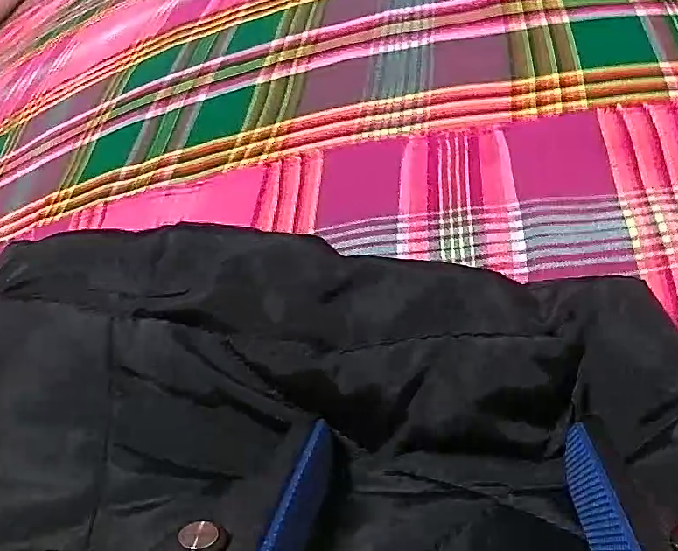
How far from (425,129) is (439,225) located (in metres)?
0.050

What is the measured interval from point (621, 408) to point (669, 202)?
0.079m

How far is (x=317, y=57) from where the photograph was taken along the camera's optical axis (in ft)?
0.871

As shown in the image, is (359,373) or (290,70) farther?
(290,70)

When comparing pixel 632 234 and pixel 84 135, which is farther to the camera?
pixel 84 135

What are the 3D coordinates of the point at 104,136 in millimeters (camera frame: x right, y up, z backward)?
(-153, 88, -314)

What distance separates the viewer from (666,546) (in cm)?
6.3

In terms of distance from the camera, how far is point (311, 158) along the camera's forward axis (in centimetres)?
22.4

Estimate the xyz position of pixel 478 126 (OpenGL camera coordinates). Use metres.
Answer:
(0.053, 0.059, -0.199)

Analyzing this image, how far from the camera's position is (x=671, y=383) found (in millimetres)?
110

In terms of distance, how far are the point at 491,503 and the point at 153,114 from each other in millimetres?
282

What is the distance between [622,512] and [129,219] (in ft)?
0.799

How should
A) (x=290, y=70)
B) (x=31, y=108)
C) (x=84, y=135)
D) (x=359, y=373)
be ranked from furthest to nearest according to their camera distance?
(x=31, y=108)
(x=84, y=135)
(x=290, y=70)
(x=359, y=373)

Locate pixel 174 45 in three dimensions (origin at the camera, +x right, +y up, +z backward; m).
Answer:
(-0.122, 0.160, -0.344)

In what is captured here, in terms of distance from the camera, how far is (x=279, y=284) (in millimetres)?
149

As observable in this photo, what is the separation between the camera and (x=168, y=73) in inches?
12.65

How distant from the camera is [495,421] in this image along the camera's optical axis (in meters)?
0.117

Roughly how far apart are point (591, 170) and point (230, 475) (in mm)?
151

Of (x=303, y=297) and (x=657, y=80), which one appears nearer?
(x=303, y=297)

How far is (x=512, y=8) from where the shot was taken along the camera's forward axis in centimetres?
23.3

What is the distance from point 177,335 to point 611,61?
0.195m

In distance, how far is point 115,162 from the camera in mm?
290

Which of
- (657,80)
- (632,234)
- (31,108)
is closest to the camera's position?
(632,234)
